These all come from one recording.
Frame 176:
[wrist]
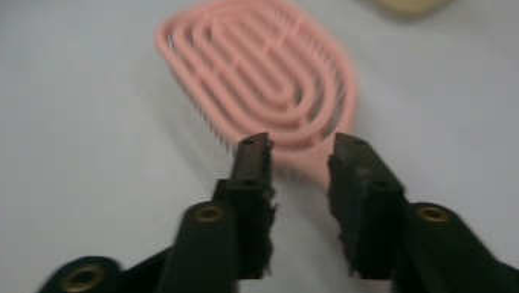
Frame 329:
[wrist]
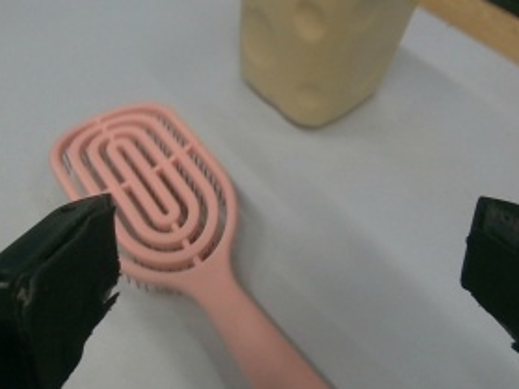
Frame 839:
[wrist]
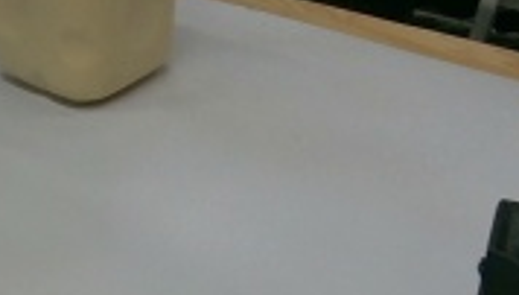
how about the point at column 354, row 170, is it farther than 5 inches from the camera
yes
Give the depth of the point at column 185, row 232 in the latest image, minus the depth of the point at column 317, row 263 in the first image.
4.3 inches
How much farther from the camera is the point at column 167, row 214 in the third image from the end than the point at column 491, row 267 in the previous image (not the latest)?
2.9 inches
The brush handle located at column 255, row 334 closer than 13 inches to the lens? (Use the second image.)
yes
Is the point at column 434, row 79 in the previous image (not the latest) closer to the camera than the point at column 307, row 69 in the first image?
no
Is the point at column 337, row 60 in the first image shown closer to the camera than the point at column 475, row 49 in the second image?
yes
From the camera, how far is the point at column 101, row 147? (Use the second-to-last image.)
8.6 inches
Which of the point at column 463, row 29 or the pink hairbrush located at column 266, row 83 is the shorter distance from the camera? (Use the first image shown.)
the pink hairbrush located at column 266, row 83
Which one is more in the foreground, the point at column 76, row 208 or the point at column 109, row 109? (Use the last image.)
the point at column 76, row 208
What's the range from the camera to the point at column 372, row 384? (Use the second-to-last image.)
7.6 inches
